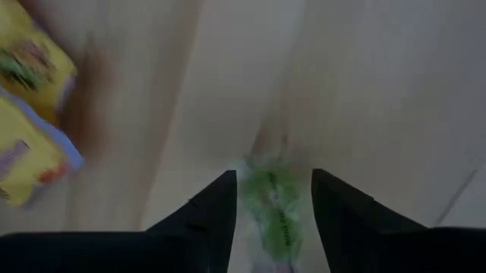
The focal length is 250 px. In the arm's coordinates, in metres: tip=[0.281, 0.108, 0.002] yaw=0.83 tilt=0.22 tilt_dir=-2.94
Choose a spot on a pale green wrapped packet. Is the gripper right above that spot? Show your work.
Pale green wrapped packet: pixel (271, 205)
Spot straight below the gripper: (270, 174)
Gap right in the image ≈ 0.000 m
Gap up in the image ≈ -0.016 m
Image right, in the arm's axes = (cos(yaw), sin(yaw)) = (cos(0.83), sin(0.83)) = (0.675, 0.738)
Image up, in the arm's axes = (-sin(yaw), cos(yaw)) = (-0.738, 0.675)
Move = gap right * image right + gap up * image up = 0.000 * (0.675, 0.738) + (-0.016) * (-0.738, 0.675) = (0.012, -0.011) m
Target = tip + move = (0.281, 0.108) + (0.012, -0.011) = (0.293, 0.097) m
Distance to move = sqrt(0.012^2 + (-0.011)^2) = 0.016 m
Lined up (within 0.02 m)? 0.016 < 0.02, so yes
